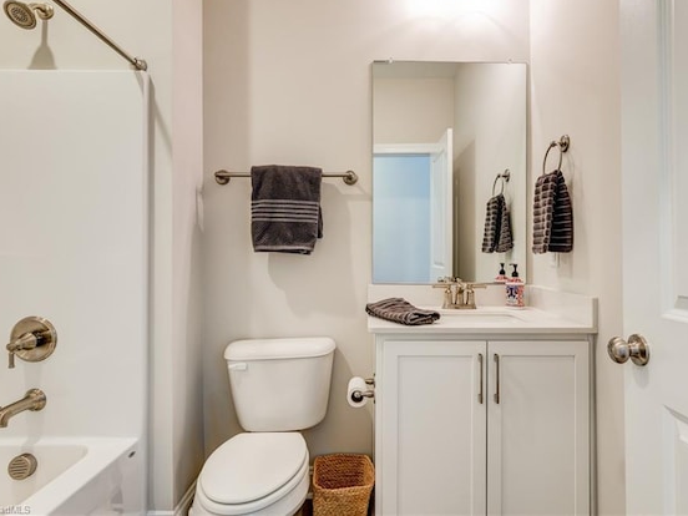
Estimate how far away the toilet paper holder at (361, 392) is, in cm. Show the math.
Opposite edges: (361, 377), (361, 405)
True size ≈ 11.1 cm
Size in pixels = 405 − 377 = 28 px
Focal length ≈ 390 px
Depth = focal length × true size ÷ size in pixels = 390 × 11.1 ÷ 28 = 154.6 cm
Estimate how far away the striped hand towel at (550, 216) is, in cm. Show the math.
Opposite edges: (553, 171), (552, 252)
True size ≈ 30.9 cm
Size in pixels = √((553 − 552)² + (252 − 171)²) = 81 px
Depth = focal length × true size ÷ size in pixels = 390 × 30.9 ÷ 81 = 148.8 cm
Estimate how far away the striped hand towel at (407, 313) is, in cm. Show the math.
Opposite edges: (368, 303), (437, 320)
True size ≈ 26.8 cm
Size in pixels = √((437 − 368)² + (320 − 303)²) = 71 px
Depth = focal length × true size ÷ size in pixels = 390 × 26.8 ÷ 71 = 147.2 cm
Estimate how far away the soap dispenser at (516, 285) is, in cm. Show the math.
Opposite edges: (515, 263), (514, 306)
True size ≈ 19.8 cm
Size in pixels = √((515 − 514)² + (306 − 263)²) = 43 px
Depth = focal length × true size ÷ size in pixels = 390 × 19.8 ÷ 43 = 179.6 cm
